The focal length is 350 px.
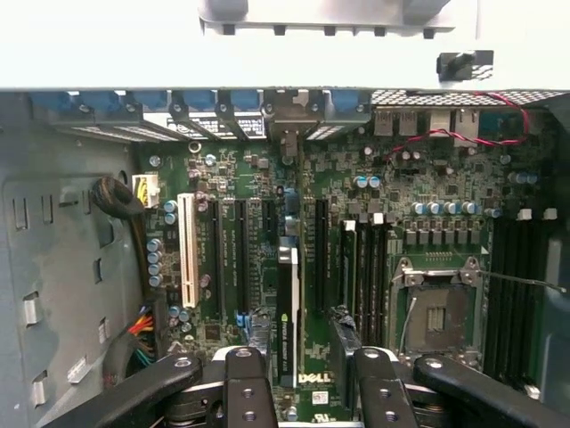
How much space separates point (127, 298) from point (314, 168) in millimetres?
168

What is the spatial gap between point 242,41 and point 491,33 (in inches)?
10.22

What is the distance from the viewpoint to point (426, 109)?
9.23 inches

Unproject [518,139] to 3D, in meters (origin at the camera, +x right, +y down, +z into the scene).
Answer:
(0.183, -0.061, 0.271)

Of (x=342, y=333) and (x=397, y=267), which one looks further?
(x=397, y=267)

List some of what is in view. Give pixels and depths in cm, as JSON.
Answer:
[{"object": "bare side panel", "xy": [63, 267], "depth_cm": 17.9}, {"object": "motherboard", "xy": [356, 223], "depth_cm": 26.1}, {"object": "empty processor socket", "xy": [440, 312], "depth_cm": 28.6}, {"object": "gpu", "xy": [287, 312], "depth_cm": 20.7}]

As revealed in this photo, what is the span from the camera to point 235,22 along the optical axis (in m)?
0.269

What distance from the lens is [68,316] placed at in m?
0.182

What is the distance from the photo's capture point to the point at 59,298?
17.4 centimetres

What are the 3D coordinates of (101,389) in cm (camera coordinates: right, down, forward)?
(-11.1, 10.4, 21.1)

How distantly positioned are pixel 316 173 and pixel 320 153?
0.049ft

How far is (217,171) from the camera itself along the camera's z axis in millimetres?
267

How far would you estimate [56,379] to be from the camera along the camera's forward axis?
0.171 metres

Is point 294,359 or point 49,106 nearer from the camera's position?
point 49,106

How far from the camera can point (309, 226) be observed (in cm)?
27.3

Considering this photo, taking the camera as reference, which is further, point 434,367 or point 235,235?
point 235,235

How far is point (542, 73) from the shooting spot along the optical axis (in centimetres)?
11.8

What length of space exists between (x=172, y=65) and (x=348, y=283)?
0.193m
